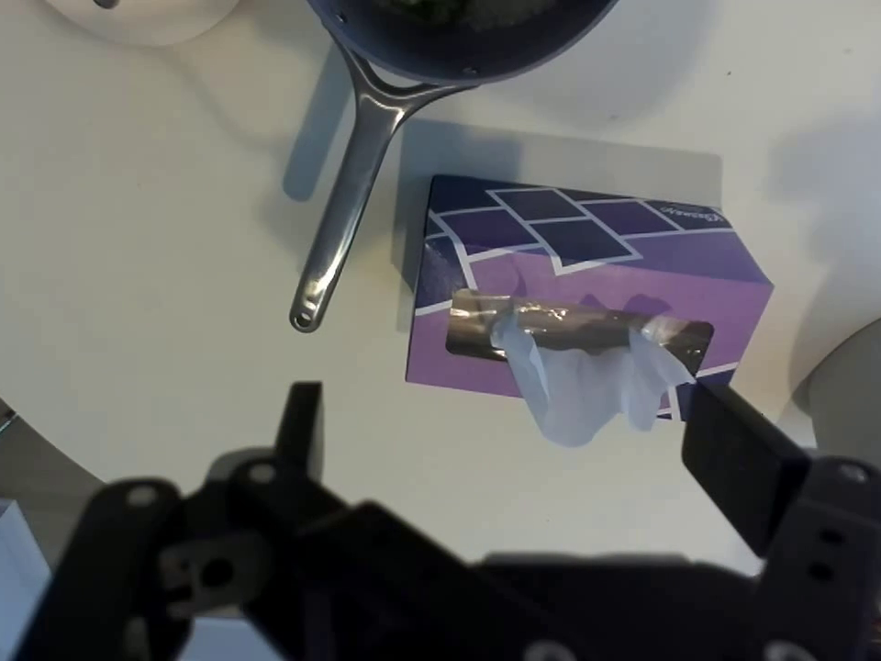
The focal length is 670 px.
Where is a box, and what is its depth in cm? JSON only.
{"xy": [639, 255], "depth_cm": 44.9}
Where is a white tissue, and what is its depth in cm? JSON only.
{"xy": [581, 386], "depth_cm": 43.2}
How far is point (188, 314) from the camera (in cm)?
65.2
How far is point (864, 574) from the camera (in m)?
0.085
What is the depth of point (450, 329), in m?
0.479
